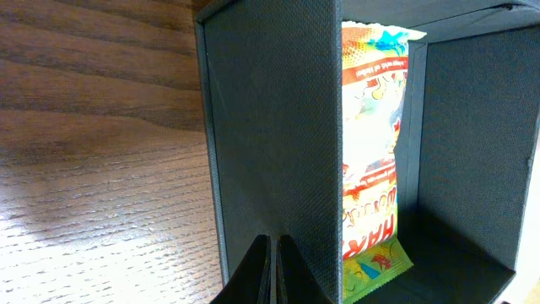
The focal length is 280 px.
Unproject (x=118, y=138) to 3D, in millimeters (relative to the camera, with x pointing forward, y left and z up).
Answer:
(112, 63, 6)

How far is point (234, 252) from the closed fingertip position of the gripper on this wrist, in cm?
4.8

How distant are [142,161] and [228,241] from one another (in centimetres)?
5.8

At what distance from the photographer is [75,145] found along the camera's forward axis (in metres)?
0.104

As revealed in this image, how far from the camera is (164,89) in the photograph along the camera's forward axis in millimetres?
119

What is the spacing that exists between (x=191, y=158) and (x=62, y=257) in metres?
0.063

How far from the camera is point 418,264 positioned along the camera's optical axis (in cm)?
21.0

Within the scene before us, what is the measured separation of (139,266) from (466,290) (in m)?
0.208

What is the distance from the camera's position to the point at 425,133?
231 mm

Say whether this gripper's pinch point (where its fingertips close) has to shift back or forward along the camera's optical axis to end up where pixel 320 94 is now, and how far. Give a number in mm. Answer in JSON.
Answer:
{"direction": "back", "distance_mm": 26}

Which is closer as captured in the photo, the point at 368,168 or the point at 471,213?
the point at 368,168

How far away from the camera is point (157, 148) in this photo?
0.121 m

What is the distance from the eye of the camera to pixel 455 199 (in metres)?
0.220

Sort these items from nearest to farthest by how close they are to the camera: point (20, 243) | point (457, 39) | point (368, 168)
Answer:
point (20, 243) < point (368, 168) < point (457, 39)

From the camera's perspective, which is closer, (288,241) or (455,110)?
(288,241)

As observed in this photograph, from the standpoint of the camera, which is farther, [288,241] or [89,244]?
[89,244]

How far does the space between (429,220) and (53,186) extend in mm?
267

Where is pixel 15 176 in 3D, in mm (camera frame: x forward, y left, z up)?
(95, 90, -9)

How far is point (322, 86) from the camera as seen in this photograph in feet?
0.224

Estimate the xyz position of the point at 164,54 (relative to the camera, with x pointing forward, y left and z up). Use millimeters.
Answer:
(117, 46, 42)

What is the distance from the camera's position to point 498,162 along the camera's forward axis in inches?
7.54

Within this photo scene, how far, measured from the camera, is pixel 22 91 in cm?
9.3

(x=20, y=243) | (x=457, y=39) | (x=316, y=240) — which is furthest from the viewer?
(x=457, y=39)

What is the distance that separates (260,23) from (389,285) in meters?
0.191

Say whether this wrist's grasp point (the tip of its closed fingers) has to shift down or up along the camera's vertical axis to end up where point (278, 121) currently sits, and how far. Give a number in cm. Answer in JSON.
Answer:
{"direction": "up", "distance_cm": 4.3}

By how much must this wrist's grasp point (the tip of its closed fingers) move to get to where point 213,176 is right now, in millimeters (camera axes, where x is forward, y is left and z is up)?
(41, 29, 22)

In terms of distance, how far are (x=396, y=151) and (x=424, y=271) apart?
93 millimetres
